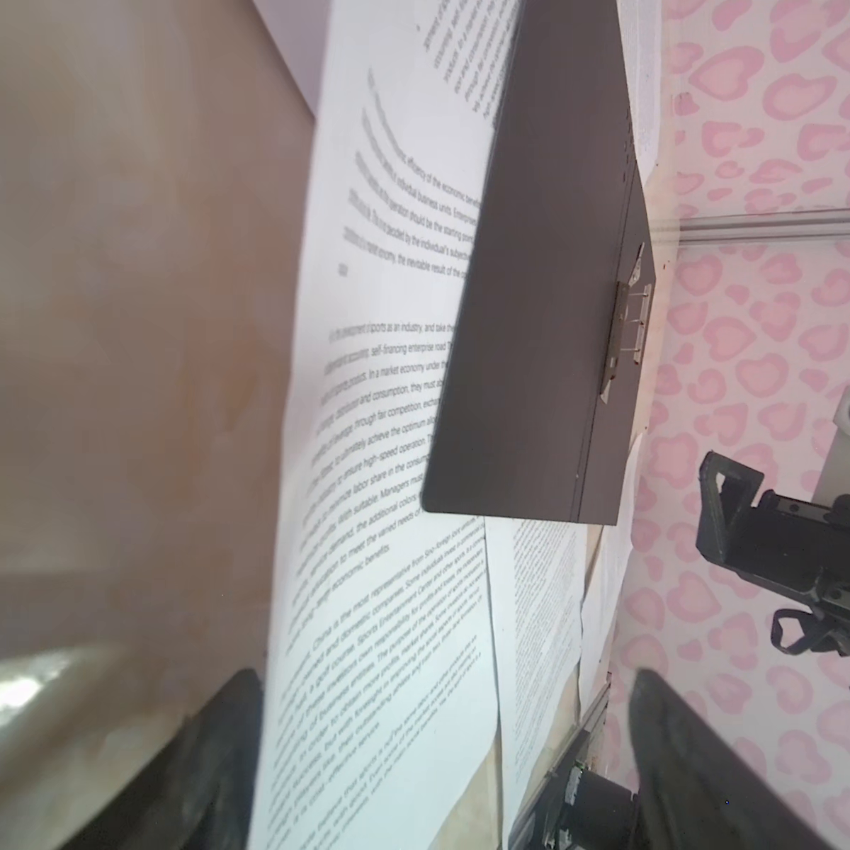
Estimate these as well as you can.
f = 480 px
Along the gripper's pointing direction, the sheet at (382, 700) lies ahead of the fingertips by 5.2 cm.
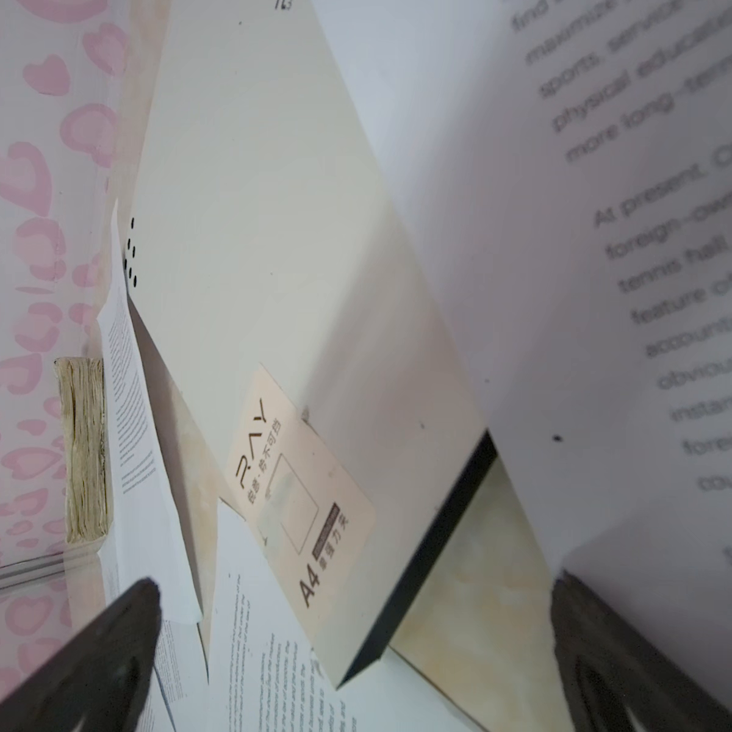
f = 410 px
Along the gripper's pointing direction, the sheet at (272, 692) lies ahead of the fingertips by 4.9 cm.
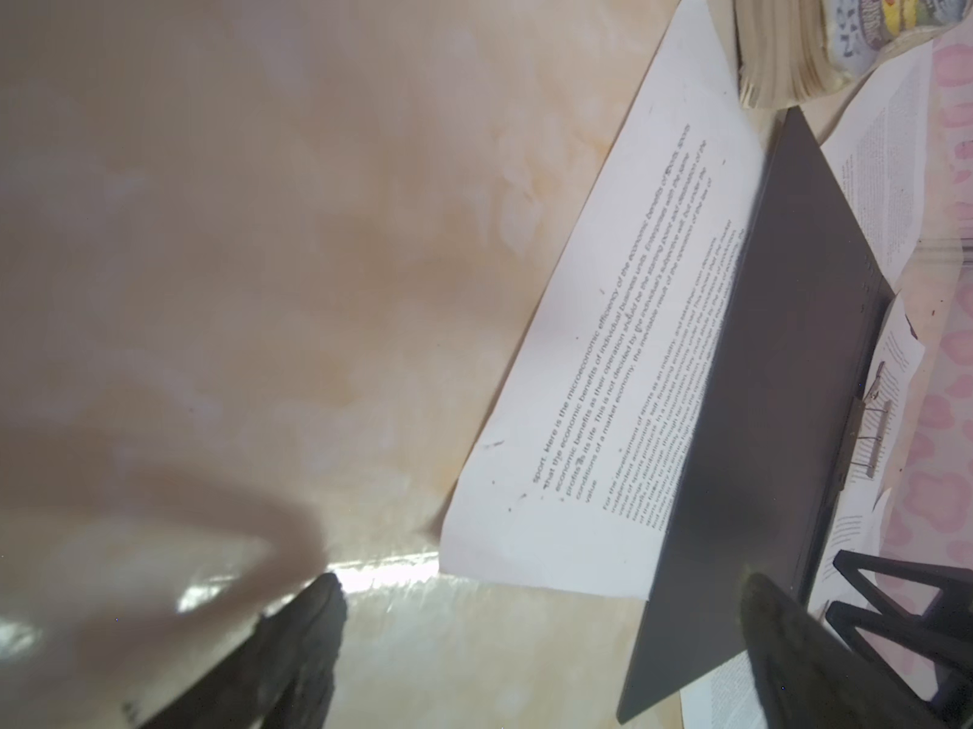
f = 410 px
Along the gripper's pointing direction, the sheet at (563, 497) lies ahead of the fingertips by 5.5 cm.
